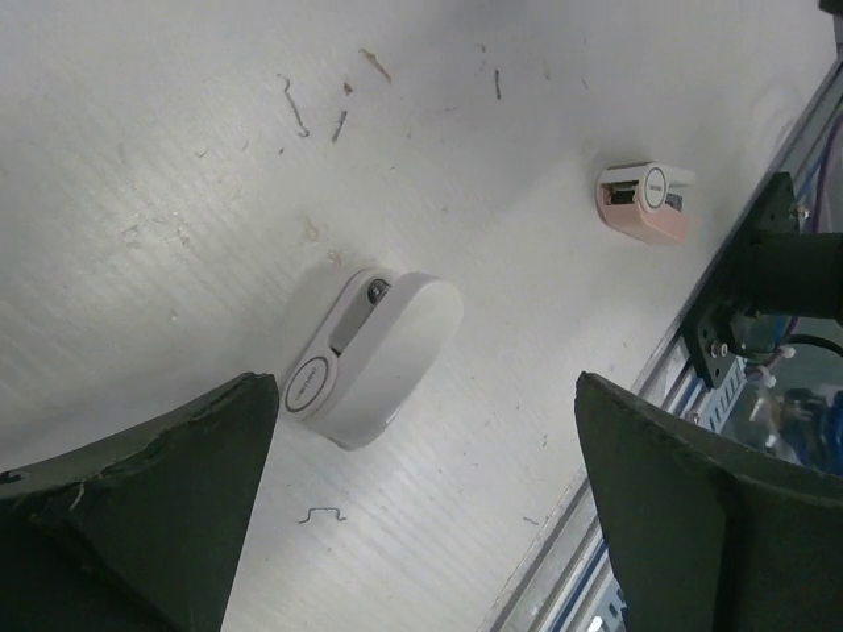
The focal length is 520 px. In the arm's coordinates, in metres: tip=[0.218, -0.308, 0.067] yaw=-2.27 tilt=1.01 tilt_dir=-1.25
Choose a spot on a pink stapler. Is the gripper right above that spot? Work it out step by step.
Pink stapler: at (639, 203)
Spot straight below the gripper: (380, 373)
Error right in the picture ≈ 0.160 m
Error up in the picture ≈ 0.069 m
Picture right, in the arm's axes = (cos(yaw), sin(yaw)) = (cos(-2.27), sin(-2.27)) = (-0.644, -0.765)
Picture up, in the arm's axes = (-sin(yaw), cos(yaw)) = (0.765, -0.644)
Move = error right * picture right + error up * picture up = 0.160 * (-0.644, -0.765) + 0.069 * (0.765, -0.644) = (-0.050, -0.167) m
Target = tip + move = (0.218, -0.308) + (-0.050, -0.167) = (0.168, -0.475) m
Length of the move = sqrt((-0.050)^2 + (-0.167)^2) = 0.174 m
Lined up (within 0.02 m)? 0.174 >= 0.02, so no
